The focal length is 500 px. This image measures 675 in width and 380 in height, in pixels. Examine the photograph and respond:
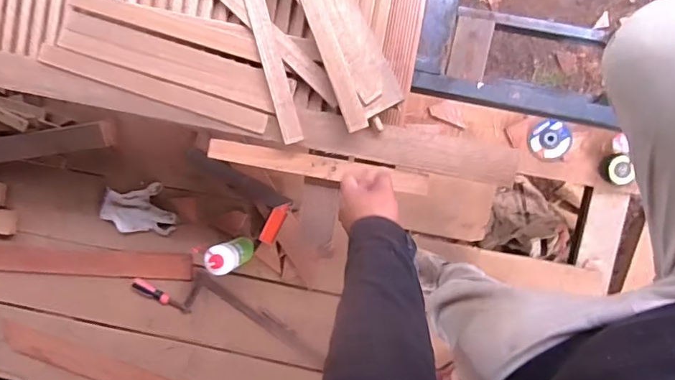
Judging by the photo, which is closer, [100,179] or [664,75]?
[664,75]

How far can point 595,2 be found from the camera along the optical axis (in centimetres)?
184.9

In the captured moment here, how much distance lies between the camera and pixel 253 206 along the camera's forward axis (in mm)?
1264

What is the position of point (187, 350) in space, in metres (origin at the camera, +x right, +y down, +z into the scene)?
(-0.389, 0.414, 1.288)

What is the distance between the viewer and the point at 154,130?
4.061 ft

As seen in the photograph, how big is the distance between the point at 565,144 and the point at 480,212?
0.26 metres

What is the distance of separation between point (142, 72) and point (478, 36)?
793mm

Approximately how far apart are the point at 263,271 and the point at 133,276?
0.34m

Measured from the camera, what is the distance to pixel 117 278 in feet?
4.27

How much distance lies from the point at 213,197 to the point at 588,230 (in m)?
0.94

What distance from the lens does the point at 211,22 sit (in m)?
0.80

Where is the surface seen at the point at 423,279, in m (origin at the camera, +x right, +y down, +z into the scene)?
(0.202, 0.211, 1.170)

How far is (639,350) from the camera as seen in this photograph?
31.7cm

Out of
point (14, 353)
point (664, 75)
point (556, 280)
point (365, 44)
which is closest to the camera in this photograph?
point (664, 75)

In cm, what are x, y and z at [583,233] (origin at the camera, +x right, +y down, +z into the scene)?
(61.0, 10.7, 123.3)

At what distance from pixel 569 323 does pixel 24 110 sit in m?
1.32

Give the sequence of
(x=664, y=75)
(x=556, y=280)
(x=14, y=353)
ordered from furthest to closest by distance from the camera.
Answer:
(x=14, y=353)
(x=556, y=280)
(x=664, y=75)

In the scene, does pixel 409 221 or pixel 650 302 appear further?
pixel 409 221

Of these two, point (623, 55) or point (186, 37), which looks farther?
point (186, 37)

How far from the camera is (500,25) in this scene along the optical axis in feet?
4.10

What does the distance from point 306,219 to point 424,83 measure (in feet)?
1.02

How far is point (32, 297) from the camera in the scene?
1335mm

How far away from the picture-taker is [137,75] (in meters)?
0.81
